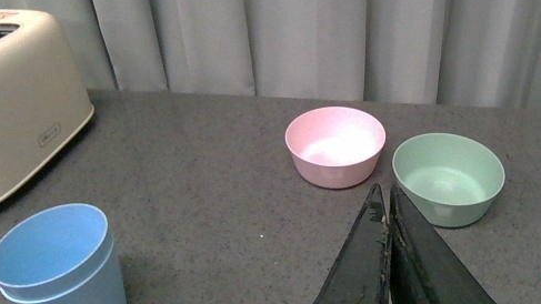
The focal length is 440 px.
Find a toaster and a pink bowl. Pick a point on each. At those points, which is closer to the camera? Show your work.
Toaster: pixel (37, 107), depth ~ 51.5 cm
Pink bowl: pixel (334, 143), depth ~ 57.7 cm
Depths: 51.5 < 57.7
Closer: toaster
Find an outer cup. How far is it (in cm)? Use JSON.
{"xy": [53, 265], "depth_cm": 35.2}
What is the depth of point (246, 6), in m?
0.635
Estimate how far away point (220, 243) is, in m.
0.442
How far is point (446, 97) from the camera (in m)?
0.703
